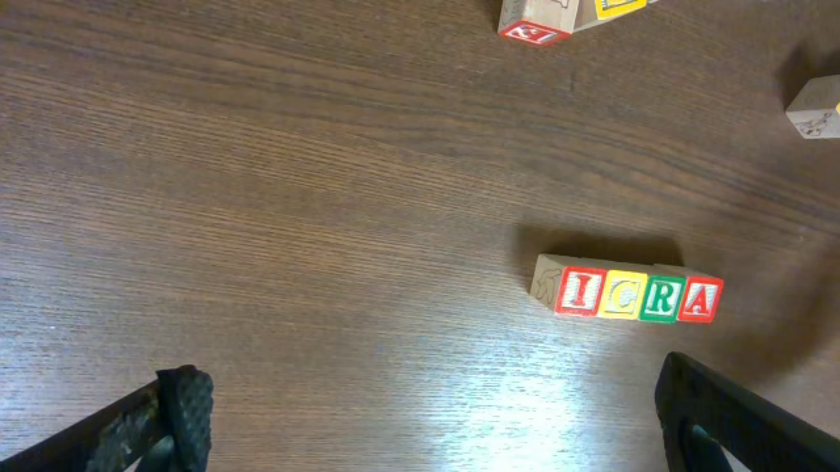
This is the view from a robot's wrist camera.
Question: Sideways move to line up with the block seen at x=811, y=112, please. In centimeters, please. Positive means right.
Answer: +26.4

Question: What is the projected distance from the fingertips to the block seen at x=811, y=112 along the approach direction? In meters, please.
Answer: 0.223

